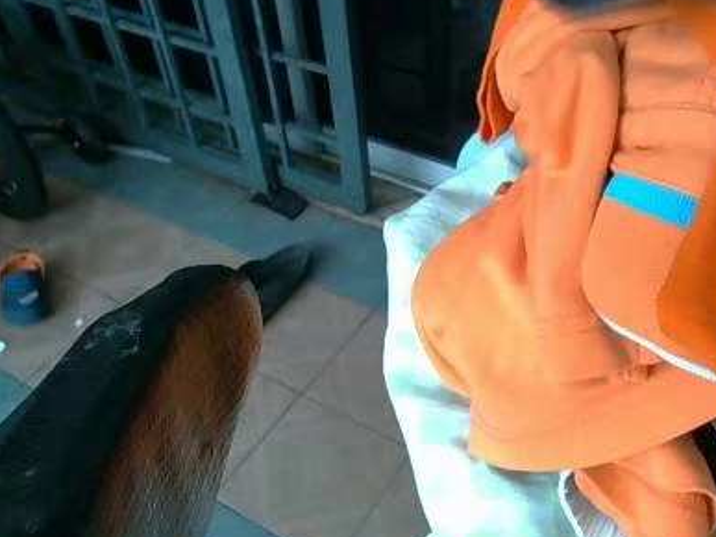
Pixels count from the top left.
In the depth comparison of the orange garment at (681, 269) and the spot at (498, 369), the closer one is the orange garment at (681, 269).
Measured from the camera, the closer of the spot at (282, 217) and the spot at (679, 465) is the spot at (679, 465).
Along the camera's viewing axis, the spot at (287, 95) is 122.0 cm out.
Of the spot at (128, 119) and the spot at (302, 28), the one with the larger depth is the spot at (128, 119).
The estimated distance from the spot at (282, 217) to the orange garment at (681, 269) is 110.1 cm.
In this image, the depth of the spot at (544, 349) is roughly 22.2 cm.
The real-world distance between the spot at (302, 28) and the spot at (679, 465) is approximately 99.9 cm.
